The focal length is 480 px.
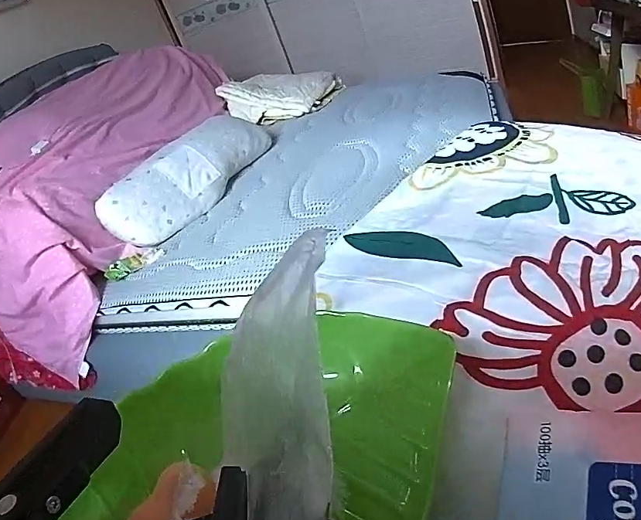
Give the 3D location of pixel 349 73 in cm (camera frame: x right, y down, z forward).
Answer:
(23.7, -140.3, 336.6)

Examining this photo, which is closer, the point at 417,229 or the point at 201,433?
the point at 201,433

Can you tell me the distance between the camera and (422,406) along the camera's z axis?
19.6 cm

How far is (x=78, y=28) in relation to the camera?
2556 millimetres

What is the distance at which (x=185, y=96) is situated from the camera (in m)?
1.95

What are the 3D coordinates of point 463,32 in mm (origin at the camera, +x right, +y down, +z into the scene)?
(1014, -1621, 2970)

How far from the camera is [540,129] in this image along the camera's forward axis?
48.7 cm

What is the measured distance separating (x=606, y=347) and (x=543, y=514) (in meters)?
0.14

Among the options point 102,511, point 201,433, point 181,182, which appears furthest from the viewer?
point 181,182

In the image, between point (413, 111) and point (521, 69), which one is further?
point (521, 69)

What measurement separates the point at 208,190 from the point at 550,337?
1308mm

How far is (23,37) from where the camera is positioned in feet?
7.07

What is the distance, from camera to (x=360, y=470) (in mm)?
199

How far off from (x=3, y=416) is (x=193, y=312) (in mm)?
1022

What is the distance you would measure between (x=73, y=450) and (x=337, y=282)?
0.25 m

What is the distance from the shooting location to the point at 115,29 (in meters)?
2.87

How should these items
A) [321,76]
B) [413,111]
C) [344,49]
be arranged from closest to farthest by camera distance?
[413,111]
[321,76]
[344,49]

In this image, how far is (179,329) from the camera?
41.80 inches

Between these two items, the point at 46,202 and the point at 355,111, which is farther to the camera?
the point at 355,111

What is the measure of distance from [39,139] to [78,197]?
36.5 cm

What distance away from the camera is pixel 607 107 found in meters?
2.24

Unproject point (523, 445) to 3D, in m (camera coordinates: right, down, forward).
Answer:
(0.073, 0.061, 0.146)

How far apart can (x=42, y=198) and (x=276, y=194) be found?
0.67m
